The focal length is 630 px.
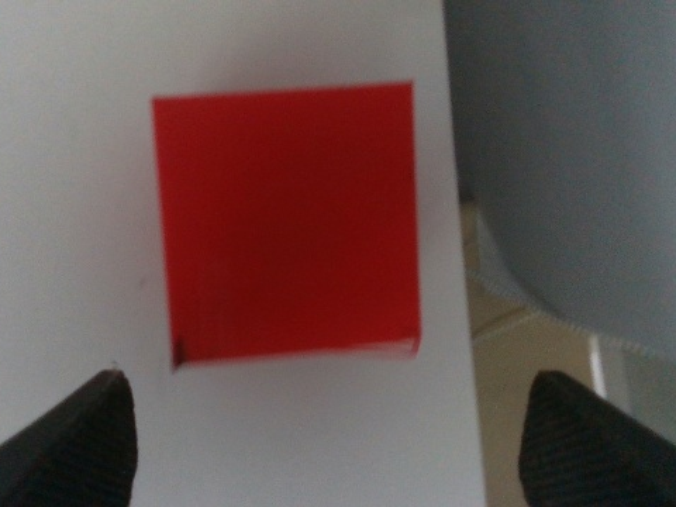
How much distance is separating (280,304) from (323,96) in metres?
0.040

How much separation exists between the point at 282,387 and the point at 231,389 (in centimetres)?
1.4

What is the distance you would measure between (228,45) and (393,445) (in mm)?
117

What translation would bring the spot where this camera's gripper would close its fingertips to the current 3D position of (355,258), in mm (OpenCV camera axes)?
(6, -32, 4)

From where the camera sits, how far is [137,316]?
0.165 metres

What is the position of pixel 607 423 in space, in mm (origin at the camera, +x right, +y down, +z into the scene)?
(39, 25, 98)

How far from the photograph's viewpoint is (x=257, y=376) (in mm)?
172

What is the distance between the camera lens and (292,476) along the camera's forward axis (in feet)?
0.573

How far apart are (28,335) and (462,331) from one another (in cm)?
11.7

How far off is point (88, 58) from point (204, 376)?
89 millimetres

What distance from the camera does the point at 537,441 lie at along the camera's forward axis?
115 mm

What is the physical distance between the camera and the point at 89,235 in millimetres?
162

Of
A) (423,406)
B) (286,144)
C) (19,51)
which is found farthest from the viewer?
(423,406)

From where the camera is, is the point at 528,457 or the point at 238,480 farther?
the point at 238,480

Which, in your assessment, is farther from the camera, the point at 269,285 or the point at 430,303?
the point at 430,303

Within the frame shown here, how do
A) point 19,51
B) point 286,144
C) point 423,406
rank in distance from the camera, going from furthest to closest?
point 423,406 → point 19,51 → point 286,144

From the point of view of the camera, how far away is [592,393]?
0.110 meters

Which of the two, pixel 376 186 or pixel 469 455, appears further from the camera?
pixel 469 455

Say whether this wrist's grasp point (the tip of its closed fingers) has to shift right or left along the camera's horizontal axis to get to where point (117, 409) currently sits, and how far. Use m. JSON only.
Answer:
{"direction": "left", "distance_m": 0.035}

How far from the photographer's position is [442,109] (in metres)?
0.176

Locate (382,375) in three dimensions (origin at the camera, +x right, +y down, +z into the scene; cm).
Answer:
(1.2, 3.4, 17.6)

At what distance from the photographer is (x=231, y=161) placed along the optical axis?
0.117 m

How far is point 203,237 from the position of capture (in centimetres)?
11.7

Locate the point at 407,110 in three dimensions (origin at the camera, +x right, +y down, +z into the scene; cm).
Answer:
(1.3, -2.7, 12.2)

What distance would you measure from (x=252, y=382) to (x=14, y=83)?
9.9 centimetres

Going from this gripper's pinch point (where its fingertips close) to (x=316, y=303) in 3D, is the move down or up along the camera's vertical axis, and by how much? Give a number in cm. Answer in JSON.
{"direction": "up", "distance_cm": 2.3}

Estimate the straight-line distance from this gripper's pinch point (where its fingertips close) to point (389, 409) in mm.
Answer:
62
